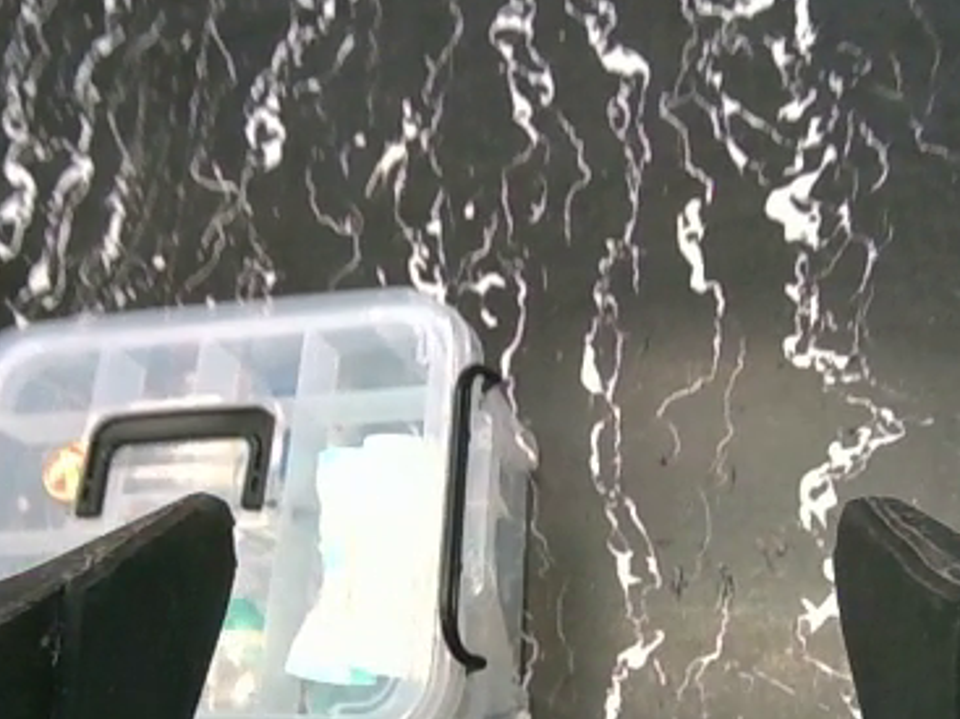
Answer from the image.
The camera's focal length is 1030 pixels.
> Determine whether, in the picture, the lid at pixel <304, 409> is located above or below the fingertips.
Above
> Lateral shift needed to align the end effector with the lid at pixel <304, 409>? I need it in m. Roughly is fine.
left by 0.09
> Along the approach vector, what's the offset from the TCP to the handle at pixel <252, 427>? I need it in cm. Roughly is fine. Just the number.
15
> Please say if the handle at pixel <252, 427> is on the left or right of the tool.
left
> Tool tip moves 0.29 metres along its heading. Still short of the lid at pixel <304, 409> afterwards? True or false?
False
